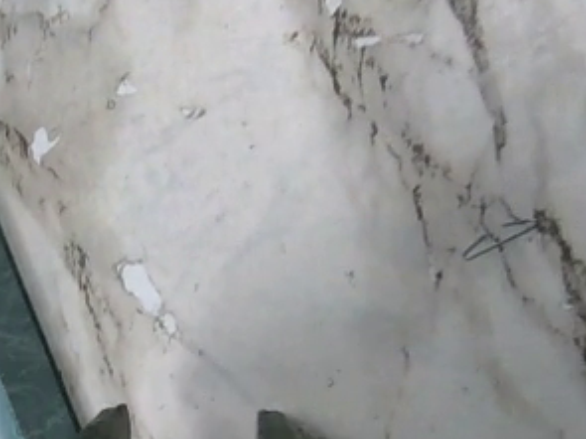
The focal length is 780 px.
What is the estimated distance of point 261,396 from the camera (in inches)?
5.91

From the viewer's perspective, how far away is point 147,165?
0.529 feet

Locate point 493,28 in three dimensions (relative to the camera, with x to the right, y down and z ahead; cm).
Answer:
(3.0, -2.9, 12.7)

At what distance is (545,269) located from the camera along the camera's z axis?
0.124 meters

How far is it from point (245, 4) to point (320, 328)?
61mm

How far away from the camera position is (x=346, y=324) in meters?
0.141

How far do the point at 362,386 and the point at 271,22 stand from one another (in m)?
0.067

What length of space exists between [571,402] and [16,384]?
11.3 centimetres

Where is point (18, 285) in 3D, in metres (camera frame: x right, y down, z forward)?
(-0.065, 0.015, 0.181)

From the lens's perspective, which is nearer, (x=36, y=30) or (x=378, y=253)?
(x=378, y=253)

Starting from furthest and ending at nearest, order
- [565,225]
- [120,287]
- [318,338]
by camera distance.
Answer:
[120,287]
[318,338]
[565,225]

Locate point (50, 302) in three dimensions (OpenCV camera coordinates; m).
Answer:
(-0.057, 0.019, 0.178)

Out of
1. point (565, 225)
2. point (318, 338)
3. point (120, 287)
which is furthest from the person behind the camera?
point (120, 287)

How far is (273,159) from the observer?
0.147 meters

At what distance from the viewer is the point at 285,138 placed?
0.476 feet

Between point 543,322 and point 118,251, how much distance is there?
8.8cm

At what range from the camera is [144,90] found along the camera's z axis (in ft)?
0.528

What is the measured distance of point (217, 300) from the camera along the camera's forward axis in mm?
154

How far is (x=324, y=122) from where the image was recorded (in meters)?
0.141

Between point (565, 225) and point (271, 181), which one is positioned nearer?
point (565, 225)

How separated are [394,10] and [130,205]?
66 millimetres
